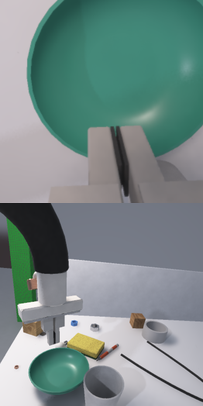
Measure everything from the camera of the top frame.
Prompt: closer one? the surface at <29, 55> / the surface at <80, 77>
Format: JSON
Response: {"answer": "surface at <29, 55>"}

Prompt: Say the depth of the bowl at <127, 60>. Report lengths in meters. Format: JSON
Response: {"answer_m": 0.227}

Prompt: Is the gap between the camera and the surface at <201, 81> smaller than 0.3 m? Format: JSON
Response: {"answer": true}

Prompt: depth of the surface at <9, 25>
Report lengths in meters. Format: JSON
Response: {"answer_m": 0.214}

Prompt: Could you estimate how far the surface at <25, 127> is from the camera in meters? Format: JSON
Response: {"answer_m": 0.249}

Prompt: Work out how far the bowl at <127, 60> is from the surface at <201, 81>. Report lengths in meters. Format: JSON
Response: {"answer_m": 0.063}

Prompt: How far into the scene is the surface at <169, 119>, counting from the camera in meters? Format: JSON
Response: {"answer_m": 0.235}

Prompt: Tell me the distance from the camera to the surface at <83, 21>. Report lengths in meters. Format: JSON
Response: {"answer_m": 0.207}

